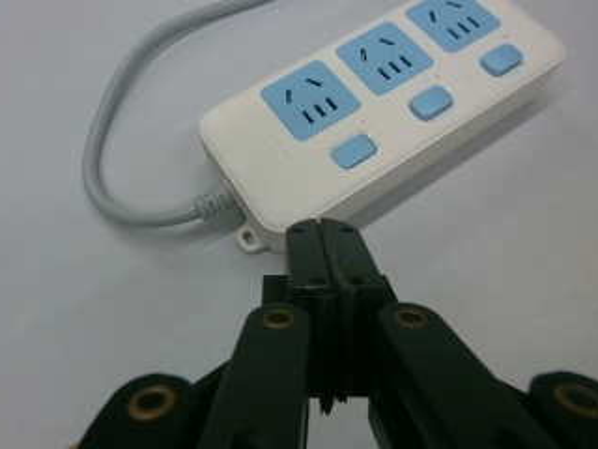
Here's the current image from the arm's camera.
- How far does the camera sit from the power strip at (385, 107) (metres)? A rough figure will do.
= 0.18
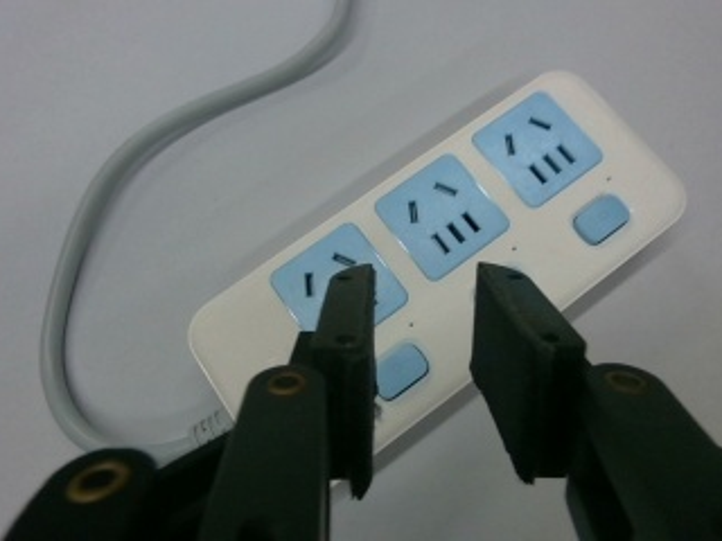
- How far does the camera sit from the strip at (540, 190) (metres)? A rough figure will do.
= 0.16
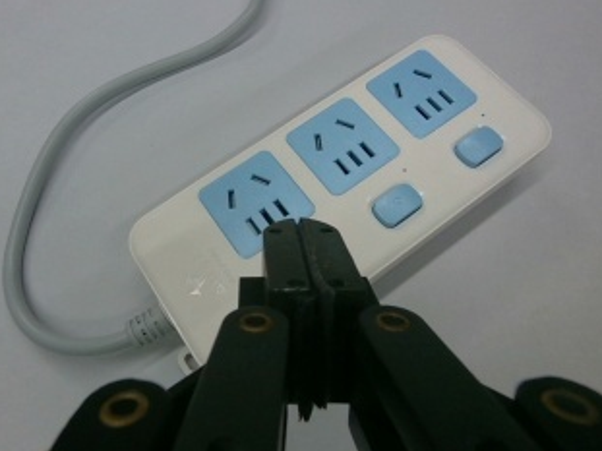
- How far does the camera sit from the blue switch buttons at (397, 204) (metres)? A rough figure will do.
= 0.16
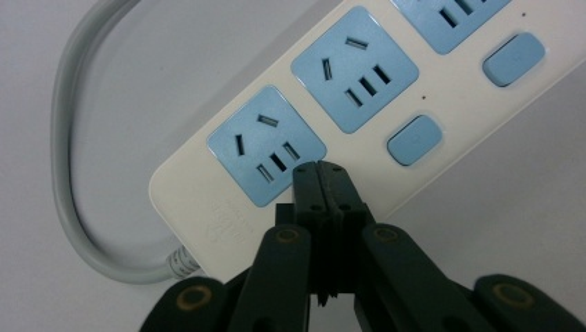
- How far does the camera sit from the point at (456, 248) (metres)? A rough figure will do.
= 0.13
